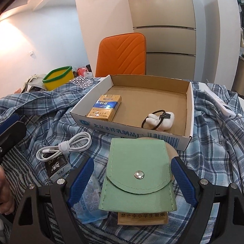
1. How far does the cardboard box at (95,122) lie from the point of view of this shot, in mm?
Close to 210mm.
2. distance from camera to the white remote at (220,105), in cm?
The depth is 17.9cm.
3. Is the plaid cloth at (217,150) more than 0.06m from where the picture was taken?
yep
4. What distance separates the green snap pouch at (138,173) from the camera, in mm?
107mm, roughly.
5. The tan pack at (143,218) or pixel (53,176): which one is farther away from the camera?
Looks like pixel (53,176).
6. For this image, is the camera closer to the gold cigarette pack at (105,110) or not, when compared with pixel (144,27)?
yep
